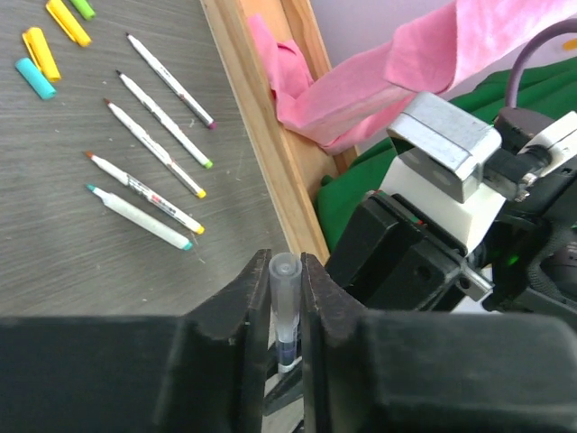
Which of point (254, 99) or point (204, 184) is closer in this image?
point (204, 184)

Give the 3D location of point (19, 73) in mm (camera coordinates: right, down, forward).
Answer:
(-216, -115, 279)

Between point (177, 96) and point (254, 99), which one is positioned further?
point (254, 99)

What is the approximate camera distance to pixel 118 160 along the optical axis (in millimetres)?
331

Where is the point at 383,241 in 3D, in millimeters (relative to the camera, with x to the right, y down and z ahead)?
(48, 12, 180)

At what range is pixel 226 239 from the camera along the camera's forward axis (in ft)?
1.375

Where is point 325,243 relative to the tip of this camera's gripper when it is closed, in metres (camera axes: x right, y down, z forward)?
(0.052, 0.018, 0.343)

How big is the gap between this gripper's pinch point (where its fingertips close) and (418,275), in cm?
6.7

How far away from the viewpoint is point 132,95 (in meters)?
0.359

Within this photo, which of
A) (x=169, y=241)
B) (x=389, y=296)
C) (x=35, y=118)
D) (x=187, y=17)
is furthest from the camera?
(x=187, y=17)

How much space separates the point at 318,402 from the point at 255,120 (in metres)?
0.450

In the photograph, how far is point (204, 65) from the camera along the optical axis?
452mm

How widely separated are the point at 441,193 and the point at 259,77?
35.2 centimetres

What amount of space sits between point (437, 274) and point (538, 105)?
16.16 inches

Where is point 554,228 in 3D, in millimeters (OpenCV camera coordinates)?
(164, 7, 216)

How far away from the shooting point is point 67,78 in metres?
0.309

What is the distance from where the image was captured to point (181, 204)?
1.242 feet

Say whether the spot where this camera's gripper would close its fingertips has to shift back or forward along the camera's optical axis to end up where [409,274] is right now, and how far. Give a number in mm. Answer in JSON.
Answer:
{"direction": "forward", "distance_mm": 20}

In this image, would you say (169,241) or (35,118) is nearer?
(35,118)

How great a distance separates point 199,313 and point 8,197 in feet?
0.844

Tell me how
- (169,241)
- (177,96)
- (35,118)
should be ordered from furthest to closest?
1. (177,96)
2. (169,241)
3. (35,118)

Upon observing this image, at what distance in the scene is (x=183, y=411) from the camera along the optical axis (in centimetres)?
3.8

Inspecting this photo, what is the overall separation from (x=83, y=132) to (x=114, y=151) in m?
0.030

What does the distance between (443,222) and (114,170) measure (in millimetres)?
278

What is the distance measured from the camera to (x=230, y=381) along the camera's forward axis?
55 mm

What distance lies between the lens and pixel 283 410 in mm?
430

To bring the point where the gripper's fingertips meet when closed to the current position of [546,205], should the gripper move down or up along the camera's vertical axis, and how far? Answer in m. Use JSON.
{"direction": "up", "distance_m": 0.024}
